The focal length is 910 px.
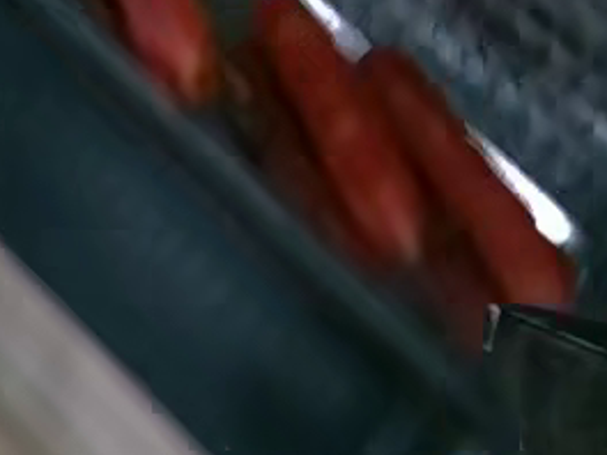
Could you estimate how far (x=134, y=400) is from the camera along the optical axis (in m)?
0.215

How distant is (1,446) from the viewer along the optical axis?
236 mm

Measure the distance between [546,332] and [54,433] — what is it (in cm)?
15.9

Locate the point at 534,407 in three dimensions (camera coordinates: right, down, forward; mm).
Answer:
(23, 19, 98)

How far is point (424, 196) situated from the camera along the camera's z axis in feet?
0.982

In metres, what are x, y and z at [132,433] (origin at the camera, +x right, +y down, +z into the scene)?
(-0.041, 0.050, 0.216)

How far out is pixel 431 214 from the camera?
0.966 feet

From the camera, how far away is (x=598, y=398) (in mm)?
85

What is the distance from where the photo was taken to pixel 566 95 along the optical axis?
356mm

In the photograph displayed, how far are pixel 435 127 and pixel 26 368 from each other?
0.173 m

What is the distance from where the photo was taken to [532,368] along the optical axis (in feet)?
0.322

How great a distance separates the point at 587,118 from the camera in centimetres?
35.4

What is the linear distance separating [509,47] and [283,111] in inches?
4.33

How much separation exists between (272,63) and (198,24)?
7.4cm

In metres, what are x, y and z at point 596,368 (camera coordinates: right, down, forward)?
(0.026, 0.013, 0.086)

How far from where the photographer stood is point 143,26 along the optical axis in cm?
23.5
